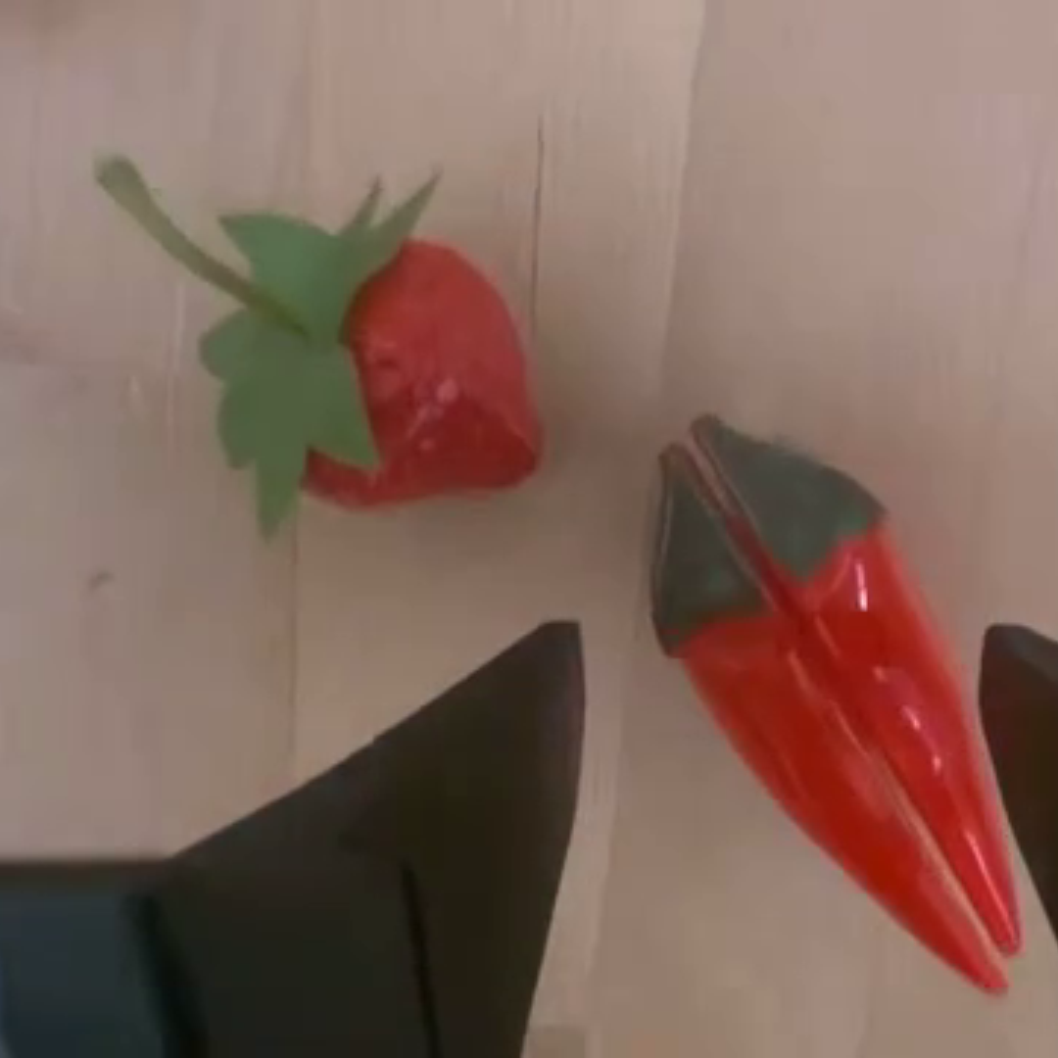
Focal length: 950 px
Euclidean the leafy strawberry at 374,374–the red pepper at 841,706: 6 centimeters
